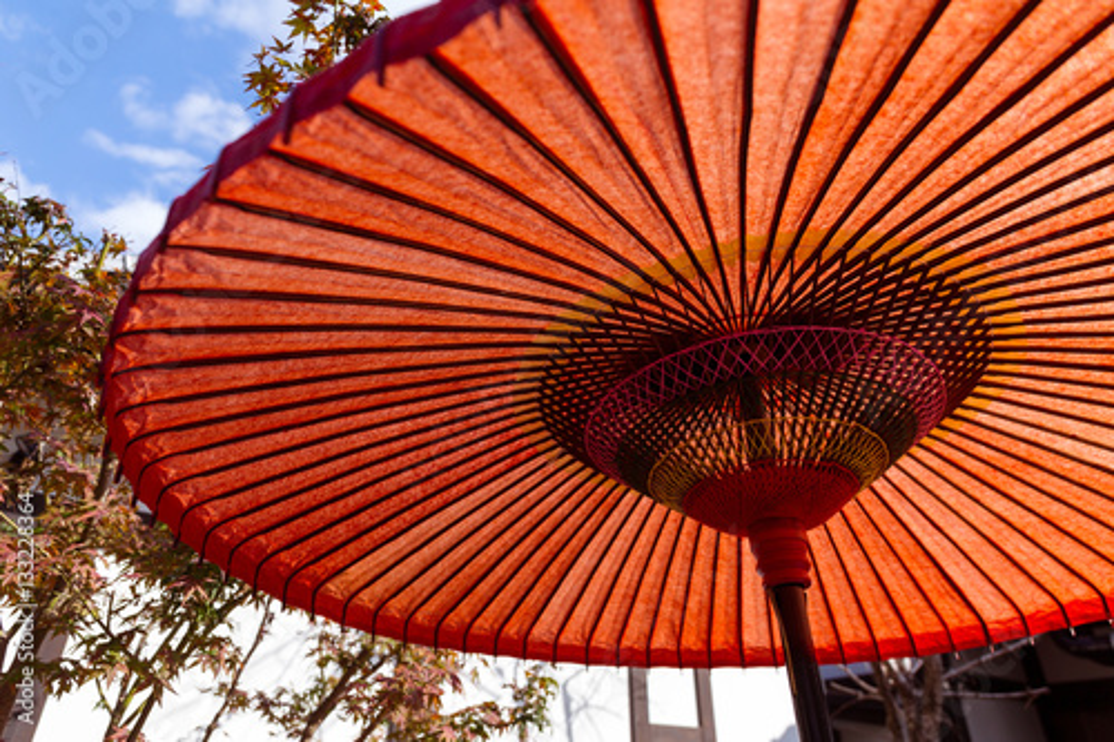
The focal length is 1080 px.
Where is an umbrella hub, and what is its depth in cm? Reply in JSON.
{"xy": [767, 424], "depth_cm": 197.6}
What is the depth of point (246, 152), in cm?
146.8
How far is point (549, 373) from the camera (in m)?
2.086
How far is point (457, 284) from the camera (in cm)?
191.1
